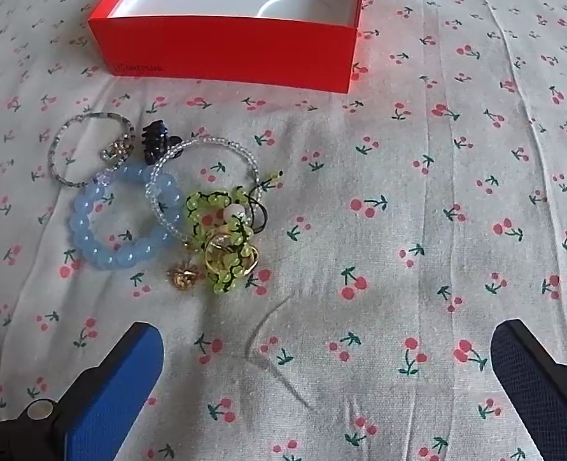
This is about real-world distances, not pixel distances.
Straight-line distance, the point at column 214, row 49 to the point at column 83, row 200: 12 cm.
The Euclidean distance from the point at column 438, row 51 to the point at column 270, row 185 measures 17 cm.
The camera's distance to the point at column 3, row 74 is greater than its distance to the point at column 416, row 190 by 6 cm.
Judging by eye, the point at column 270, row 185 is 21 cm from the camera.
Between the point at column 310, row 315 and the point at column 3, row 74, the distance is 33 cm.
